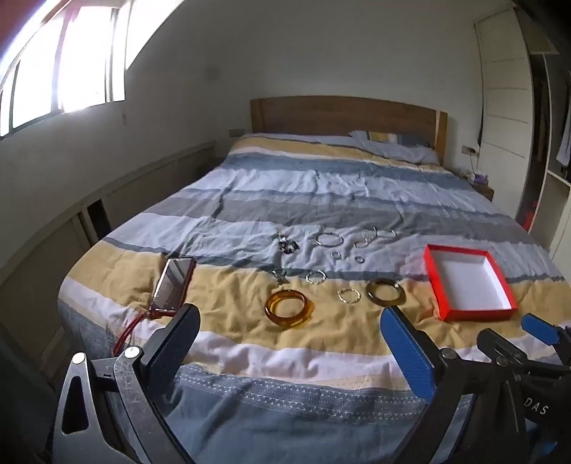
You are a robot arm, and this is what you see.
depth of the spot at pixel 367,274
434mm.
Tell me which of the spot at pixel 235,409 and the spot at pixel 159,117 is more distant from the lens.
The spot at pixel 159,117.
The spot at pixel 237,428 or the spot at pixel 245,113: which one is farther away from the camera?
The spot at pixel 245,113.
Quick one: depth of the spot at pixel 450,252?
448mm.
